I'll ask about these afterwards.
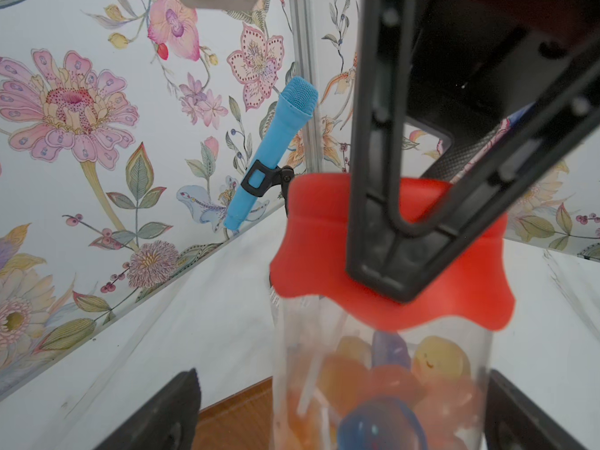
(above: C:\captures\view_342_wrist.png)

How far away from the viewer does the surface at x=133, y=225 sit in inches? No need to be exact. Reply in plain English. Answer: I'd say 21 inches.
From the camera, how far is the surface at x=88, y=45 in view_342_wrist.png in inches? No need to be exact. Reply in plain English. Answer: 17 inches from the camera.
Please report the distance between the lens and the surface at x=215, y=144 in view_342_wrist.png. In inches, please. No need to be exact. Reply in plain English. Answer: Estimated at 25 inches.
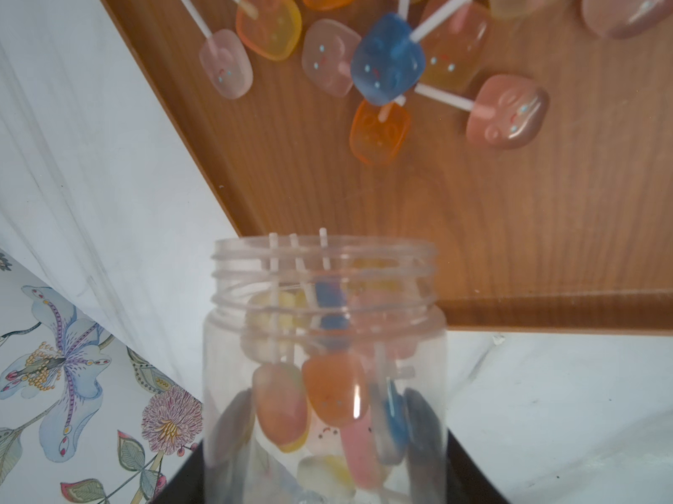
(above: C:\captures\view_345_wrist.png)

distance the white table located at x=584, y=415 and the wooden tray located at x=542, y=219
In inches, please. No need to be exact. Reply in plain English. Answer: About 5 inches apart.
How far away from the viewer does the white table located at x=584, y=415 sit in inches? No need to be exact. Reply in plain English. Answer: Estimated at 7 inches.
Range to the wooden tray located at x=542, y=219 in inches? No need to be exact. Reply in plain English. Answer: I'd say 4 inches.
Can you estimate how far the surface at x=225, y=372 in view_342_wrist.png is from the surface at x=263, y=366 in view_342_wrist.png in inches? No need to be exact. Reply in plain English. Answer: That's roughly 2 inches.
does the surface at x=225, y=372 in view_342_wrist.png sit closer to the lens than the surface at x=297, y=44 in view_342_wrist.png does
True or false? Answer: True.
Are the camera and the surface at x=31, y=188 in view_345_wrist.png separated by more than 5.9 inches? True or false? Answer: True.
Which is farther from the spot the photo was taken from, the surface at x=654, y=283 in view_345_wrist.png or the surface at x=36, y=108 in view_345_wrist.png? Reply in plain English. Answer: Looks like the surface at x=36, y=108 in view_345_wrist.png.
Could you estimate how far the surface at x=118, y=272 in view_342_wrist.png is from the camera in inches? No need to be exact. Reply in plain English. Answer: Around 21 inches.
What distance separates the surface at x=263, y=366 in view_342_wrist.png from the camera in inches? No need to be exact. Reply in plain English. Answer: The camera is 16 inches from the surface at x=263, y=366 in view_342_wrist.png.
